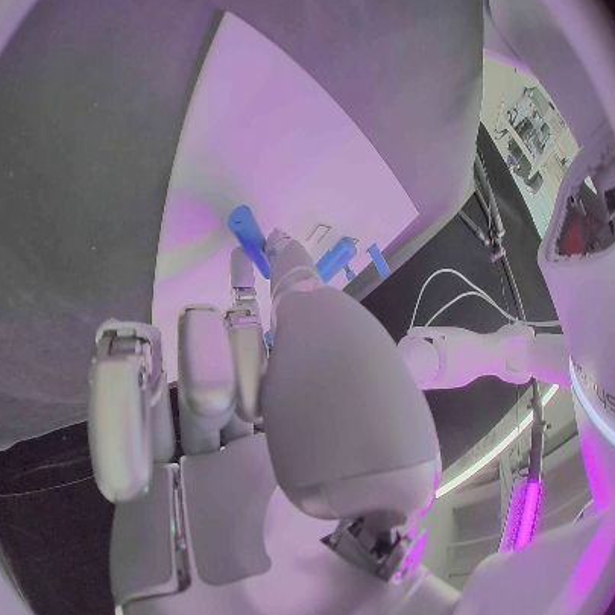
Tell me the distance between the camera and the spot at (277,184). Tell me briefly. Answer: It's roughly 12.0 cm from the lens.
Of the spot at (157,318) and the spot at (469,271), which lies nearer to the camera? Tell me briefly. Answer: That's the spot at (157,318).
What is the depth value of the spot at (340,252)? Tell me briefly. Answer: Approximately 19.5 cm.
Need depth of the spot at (163,157) from the camera. Tell me briefly. Answer: I'd estimate 6.9 cm.
What depth would a depth sensor at the camera report for the spot at (208,154)? Tell me briefly. Answer: Its depth is about 7.9 cm.
So how far is the spot at (208,154) from the spot at (469,271)? Tell me briefly. Answer: Somewhere around 84.4 cm.
